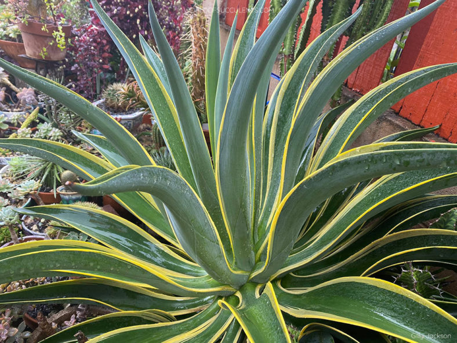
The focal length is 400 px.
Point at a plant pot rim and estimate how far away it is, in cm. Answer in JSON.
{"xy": [37, 27], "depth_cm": 197.2}
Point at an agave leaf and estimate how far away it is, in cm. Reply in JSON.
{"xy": [117, 236], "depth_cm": 89.4}
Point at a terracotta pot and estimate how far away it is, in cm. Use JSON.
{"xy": [42, 40], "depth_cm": 199.4}
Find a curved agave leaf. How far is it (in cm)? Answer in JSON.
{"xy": [286, 114], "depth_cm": 92.2}
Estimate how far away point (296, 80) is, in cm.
91.4
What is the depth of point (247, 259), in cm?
83.1
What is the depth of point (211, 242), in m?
0.777
